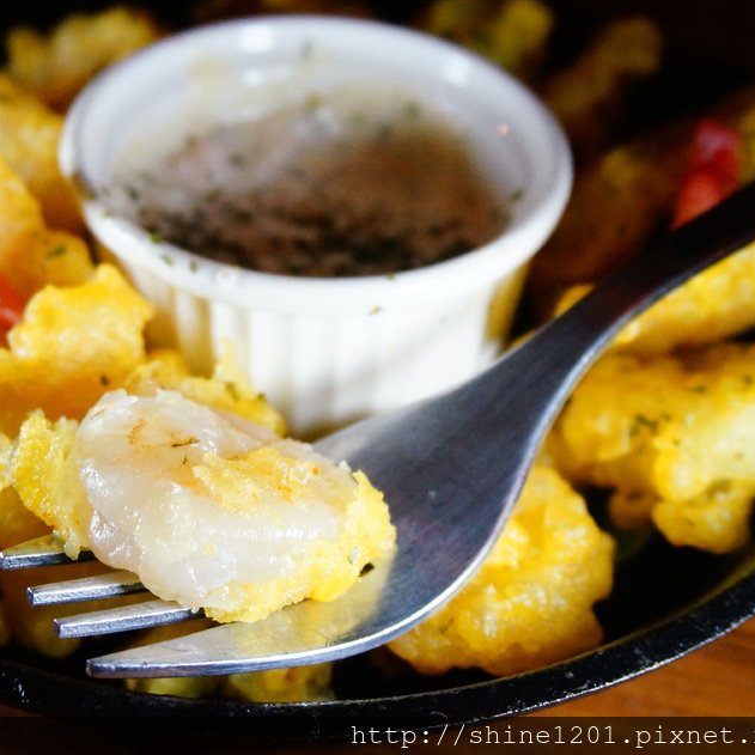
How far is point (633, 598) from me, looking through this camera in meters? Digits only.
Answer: 0.213
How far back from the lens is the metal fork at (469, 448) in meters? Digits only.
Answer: 0.199
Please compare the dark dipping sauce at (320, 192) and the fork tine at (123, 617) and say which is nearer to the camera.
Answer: fork tine
